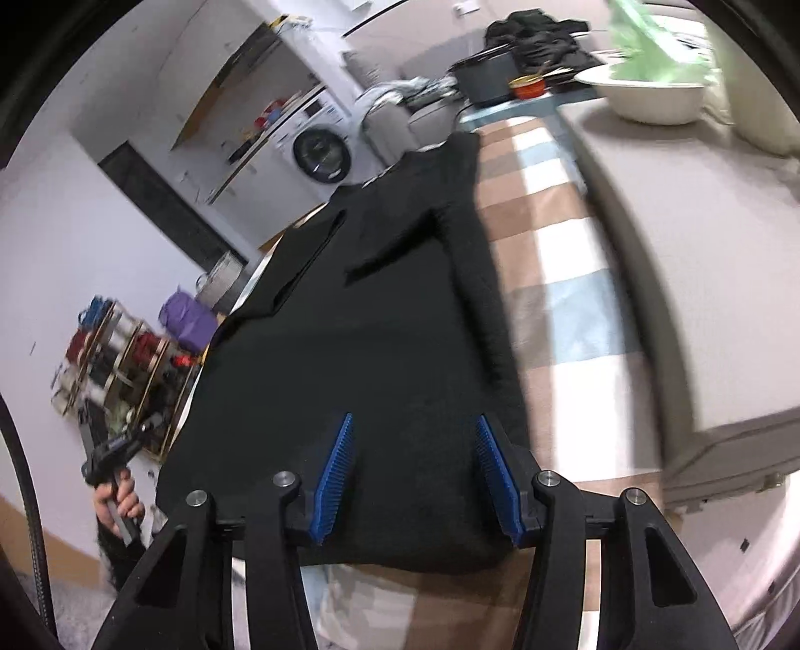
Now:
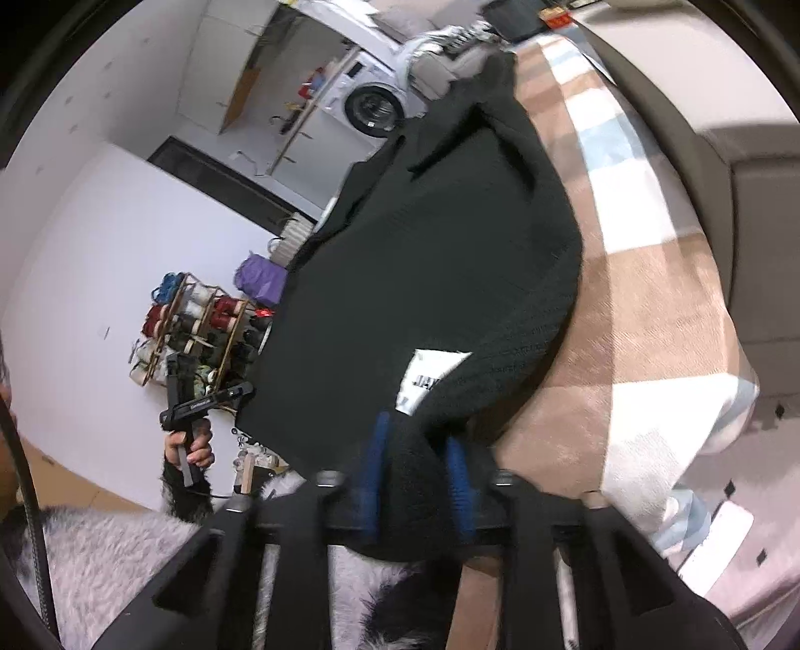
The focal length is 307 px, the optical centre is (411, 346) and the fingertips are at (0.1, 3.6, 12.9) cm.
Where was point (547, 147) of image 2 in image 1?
[506, 301]
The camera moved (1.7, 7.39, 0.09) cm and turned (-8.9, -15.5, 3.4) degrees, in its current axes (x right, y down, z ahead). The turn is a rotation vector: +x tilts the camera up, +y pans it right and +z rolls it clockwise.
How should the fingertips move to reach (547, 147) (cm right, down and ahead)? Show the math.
In image 1: (506, 301)
Lens distortion: too large to triangulate
Depth ≈ 17.3 cm
Right of the camera ≈ 9.9 cm
Down from the camera ≈ -14.6 cm
Offset = (right, down, depth) − fingertips = (9.9, -14.6, 17.3) − (0.1, 3.6, 12.9) = (9.8, -18.2, 4.4) cm
Would closing now pinch that exact spot? no
